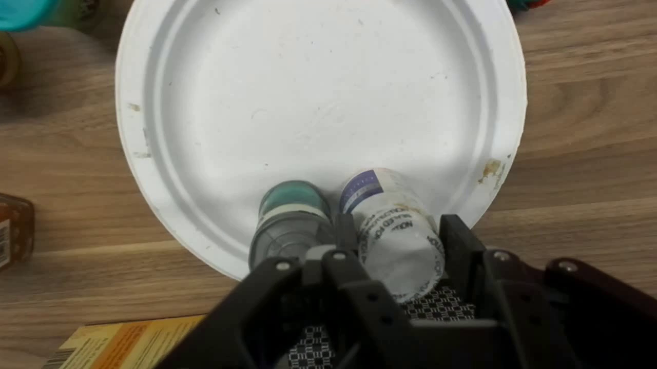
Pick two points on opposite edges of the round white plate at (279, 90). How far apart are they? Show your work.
Actual span ≈ 22.2 cm
Opposite edges: (121, 139), (519, 139)
Span in pixels = 519 - 121 = 398 px
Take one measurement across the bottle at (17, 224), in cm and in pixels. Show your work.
Actual span ≈ 4.1 cm
Opposite edges: (17, 197), (17, 261)
Span in pixels = 261 - 197 = 64 px
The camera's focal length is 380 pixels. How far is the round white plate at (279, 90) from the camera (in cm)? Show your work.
Depth = focal length × actual span / span in pixels = 380 × 22.2 / 398 = 21.2 cm
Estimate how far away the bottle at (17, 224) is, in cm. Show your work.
Depth = focal length × actual span / span in pixels = 380 × 4.1 / 64 = 24.3 cm
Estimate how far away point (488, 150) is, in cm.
21.0
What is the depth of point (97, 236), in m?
0.250
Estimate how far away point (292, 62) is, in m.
0.216
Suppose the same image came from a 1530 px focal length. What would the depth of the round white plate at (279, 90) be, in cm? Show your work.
Depth = focal length × actual span / span in pixels = 1530 × 22.2 / 398 = 85.3 cm
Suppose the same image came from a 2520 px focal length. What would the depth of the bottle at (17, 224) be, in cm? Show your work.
Depth = focal length × actual span / span in pixels = 2520 × 4.1 / 64 = 161.4 cm
